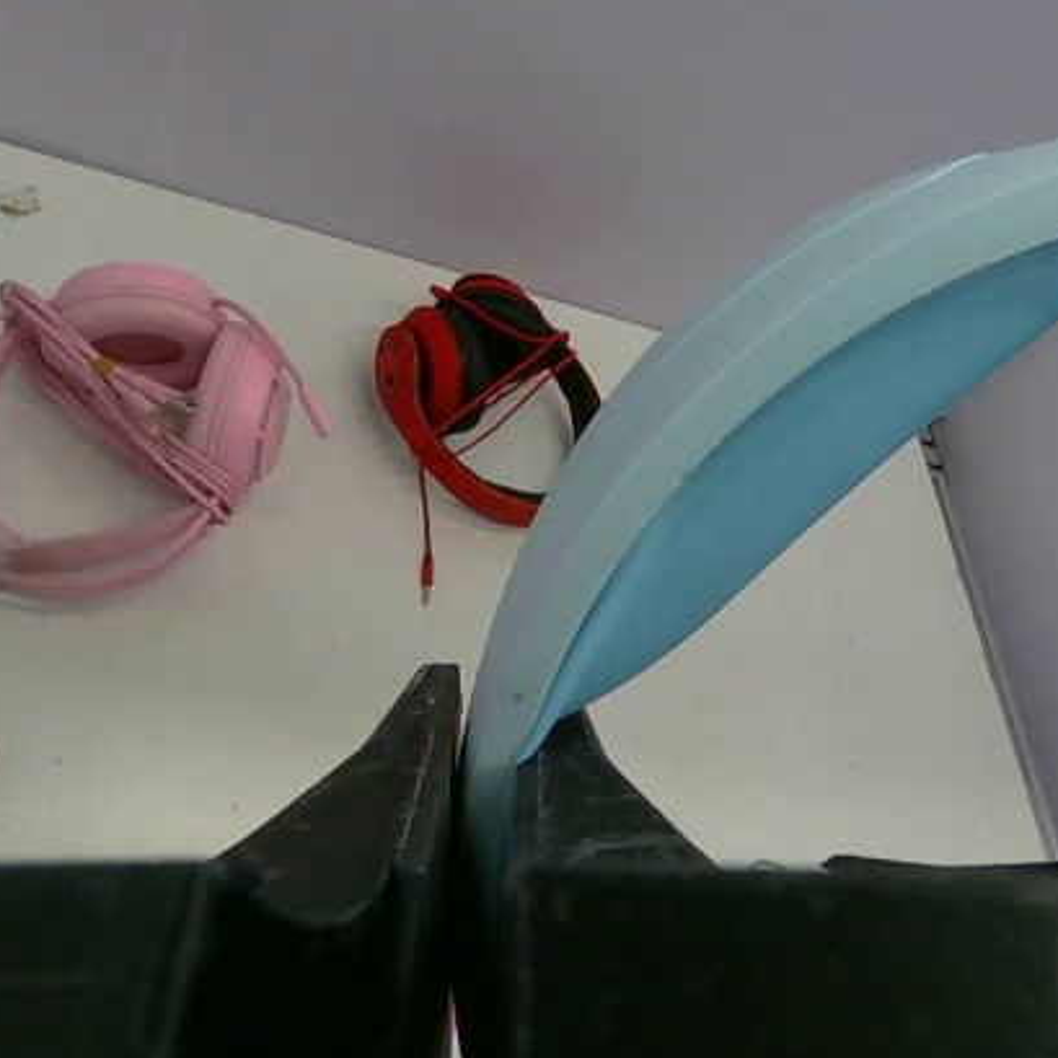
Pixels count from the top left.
Prompt: Looking at the picture, what's the actual width of the padded ear cup at (148, 316)? (in mm)
Response: 58

Prompt: What is the length of the padded ear cup at (148, 316) at its widest or tallest, whichever is longer? (in mm)
Response: 84

Prompt: distance camera the pink headset
(in mm)
Response: 593

Prompt: What's the depth of the padded ear cup at (148, 316) in this frame? (in mm)
Response: 572

